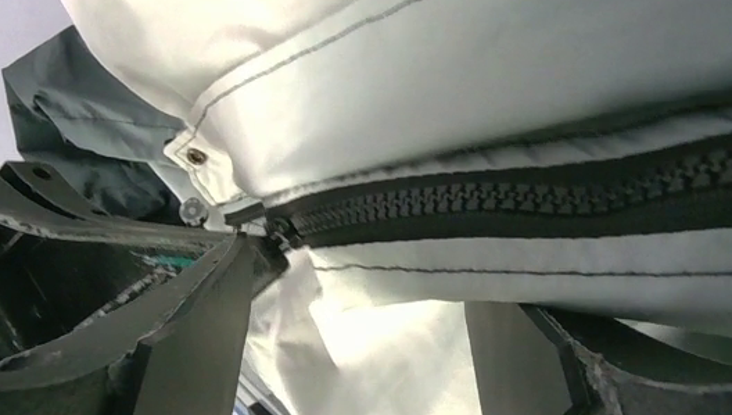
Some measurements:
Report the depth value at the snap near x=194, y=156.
33.4 cm.

